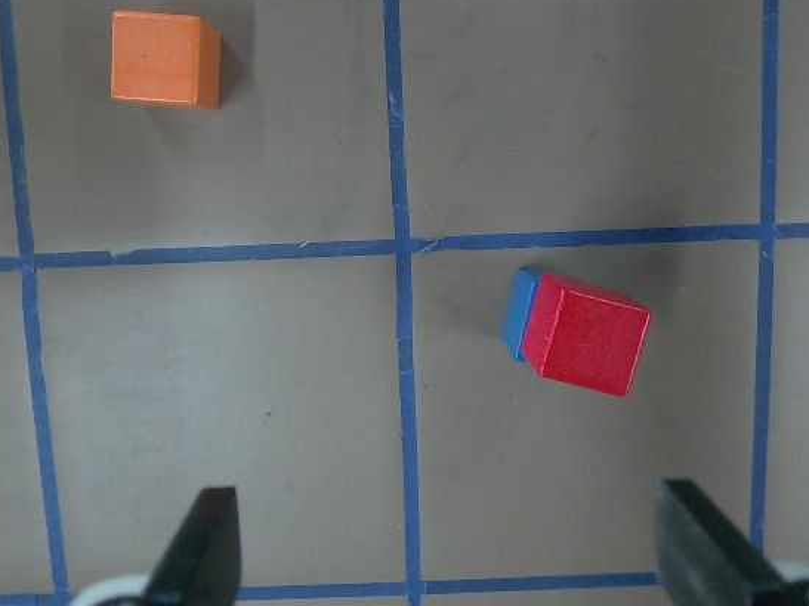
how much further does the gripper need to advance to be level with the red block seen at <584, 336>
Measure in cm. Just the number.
19.7
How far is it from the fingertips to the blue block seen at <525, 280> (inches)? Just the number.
10.6
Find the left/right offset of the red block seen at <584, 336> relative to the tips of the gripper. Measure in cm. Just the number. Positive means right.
+8.7
